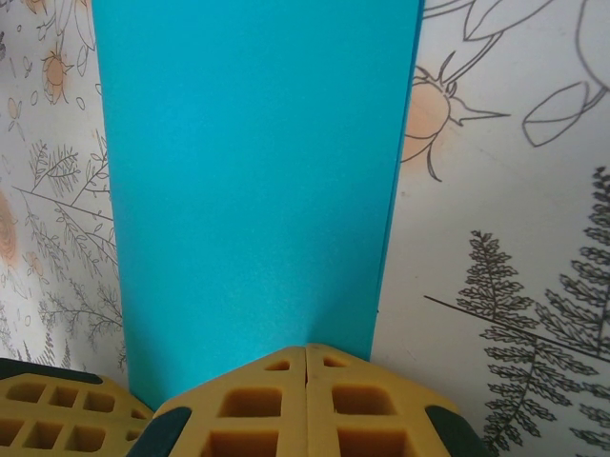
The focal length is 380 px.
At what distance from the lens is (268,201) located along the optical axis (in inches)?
3.64

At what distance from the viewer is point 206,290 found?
0.372 ft

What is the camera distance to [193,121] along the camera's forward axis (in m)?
0.10

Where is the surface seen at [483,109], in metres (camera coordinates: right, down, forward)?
(0.029, -0.020, 0.061)

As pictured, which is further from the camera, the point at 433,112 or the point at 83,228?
the point at 83,228

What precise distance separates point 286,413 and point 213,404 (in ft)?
0.04

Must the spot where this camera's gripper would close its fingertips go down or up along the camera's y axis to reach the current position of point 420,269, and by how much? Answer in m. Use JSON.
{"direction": "up", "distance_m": 0.026}

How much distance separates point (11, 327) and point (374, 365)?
262 mm

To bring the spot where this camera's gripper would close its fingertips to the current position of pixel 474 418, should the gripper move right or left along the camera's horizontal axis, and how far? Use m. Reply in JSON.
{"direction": "right", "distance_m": 0.032}

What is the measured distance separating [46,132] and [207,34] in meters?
0.11

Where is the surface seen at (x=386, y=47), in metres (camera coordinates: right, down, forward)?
(0.015, -0.033, 0.068)

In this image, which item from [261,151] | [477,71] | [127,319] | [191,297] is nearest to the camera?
[477,71]

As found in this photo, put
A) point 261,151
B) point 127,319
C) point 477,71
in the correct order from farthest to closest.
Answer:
point 127,319, point 261,151, point 477,71

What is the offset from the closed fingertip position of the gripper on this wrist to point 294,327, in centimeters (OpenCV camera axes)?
(-0.3, -0.9, 0.2)

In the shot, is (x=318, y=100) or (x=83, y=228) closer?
(x=318, y=100)

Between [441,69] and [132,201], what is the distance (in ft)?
0.34

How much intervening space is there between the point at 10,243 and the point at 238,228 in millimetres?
184

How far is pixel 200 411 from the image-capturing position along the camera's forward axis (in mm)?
62

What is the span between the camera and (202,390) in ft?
0.23

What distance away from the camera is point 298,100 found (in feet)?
0.27

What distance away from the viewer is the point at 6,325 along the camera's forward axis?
246 millimetres

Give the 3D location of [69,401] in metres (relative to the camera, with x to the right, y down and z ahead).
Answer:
(-0.088, 0.065, 0.138)

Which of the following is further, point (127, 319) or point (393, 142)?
point (127, 319)

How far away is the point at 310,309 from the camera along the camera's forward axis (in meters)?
0.09

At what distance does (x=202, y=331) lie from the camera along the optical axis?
0.388ft

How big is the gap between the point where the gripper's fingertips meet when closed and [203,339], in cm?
4.2

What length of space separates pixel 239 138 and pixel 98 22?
6.9 cm
